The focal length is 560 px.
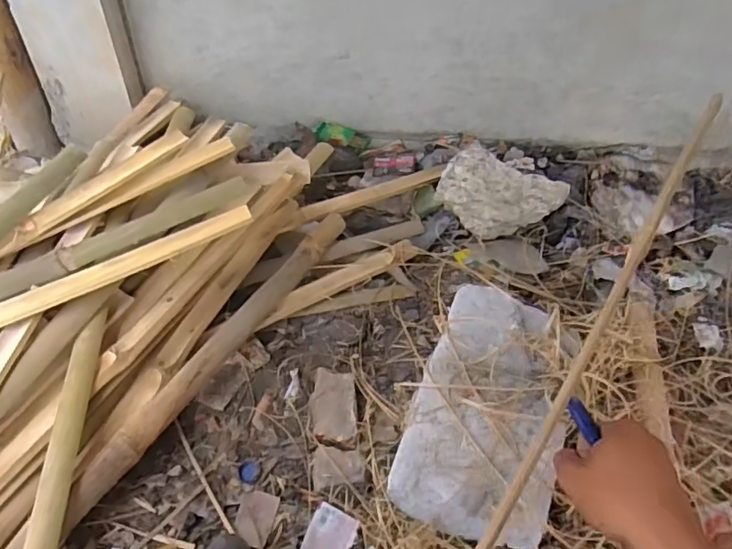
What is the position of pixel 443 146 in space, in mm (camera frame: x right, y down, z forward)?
(163, -273, 1193)

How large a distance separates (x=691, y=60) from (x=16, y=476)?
1.269 m

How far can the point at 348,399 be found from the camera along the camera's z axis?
2.716 feet

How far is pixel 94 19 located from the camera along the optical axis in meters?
0.962

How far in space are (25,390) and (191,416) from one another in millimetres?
217

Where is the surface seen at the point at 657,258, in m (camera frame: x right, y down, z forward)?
(0.556, -0.031, 1.076)

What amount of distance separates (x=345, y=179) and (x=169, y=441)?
617mm

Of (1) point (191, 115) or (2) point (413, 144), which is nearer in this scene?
(1) point (191, 115)

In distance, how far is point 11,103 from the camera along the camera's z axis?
102.0 centimetres

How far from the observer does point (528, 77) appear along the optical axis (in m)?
1.086

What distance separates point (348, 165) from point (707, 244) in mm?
727

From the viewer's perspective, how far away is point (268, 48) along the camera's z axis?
3.493ft

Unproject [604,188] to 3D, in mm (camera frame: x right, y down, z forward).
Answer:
(471, -171, 1113)

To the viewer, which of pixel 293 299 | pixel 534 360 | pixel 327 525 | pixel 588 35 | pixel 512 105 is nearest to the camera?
pixel 327 525

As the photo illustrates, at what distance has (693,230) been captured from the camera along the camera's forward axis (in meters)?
1.119

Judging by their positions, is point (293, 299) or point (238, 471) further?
point (293, 299)

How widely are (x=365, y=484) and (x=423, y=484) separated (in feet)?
0.291

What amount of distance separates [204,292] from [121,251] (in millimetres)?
130

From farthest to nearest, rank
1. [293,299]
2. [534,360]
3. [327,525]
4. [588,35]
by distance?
[588,35]
[293,299]
[534,360]
[327,525]

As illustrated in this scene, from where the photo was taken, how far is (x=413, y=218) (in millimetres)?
1132

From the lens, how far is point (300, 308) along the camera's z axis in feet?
3.023

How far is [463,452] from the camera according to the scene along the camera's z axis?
2.356ft

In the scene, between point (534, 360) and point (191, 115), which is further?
point (191, 115)
